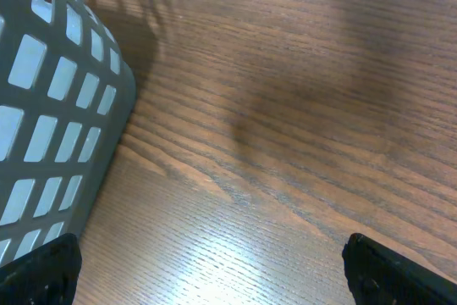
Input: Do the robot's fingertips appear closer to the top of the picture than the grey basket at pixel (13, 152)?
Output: no
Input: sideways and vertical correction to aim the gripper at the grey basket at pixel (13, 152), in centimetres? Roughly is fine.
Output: 9 cm left, 2 cm up
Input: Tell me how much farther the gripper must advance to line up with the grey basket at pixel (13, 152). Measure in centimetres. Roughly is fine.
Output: about 4 cm
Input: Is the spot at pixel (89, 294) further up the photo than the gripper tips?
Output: no
